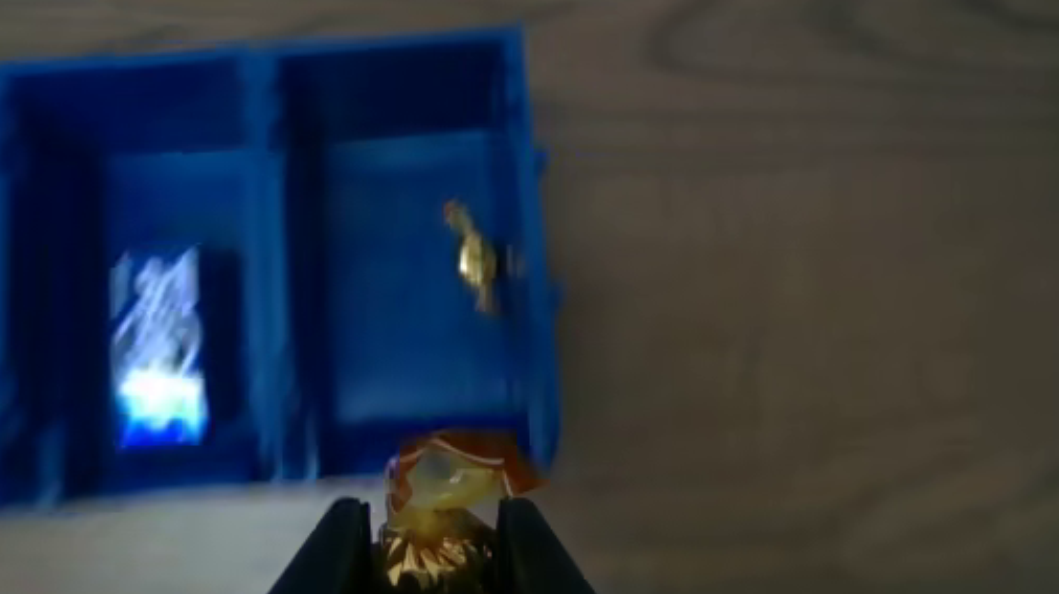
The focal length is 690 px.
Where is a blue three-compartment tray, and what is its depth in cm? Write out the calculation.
Location: (271, 157)
Edges: (144, 56), (172, 484)
Apparent span = √((172 - 144)² + (484 - 56)²) = 429 px
Actual span ≈ 16.6 cm
Depth = focal length · actual span / apparent span = 690 · 16.6 / 429 = 26.7 cm
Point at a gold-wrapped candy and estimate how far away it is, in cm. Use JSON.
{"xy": [423, 576], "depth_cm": 7.8}
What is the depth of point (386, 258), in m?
0.321
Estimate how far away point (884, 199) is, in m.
0.338
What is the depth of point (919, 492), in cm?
31.3
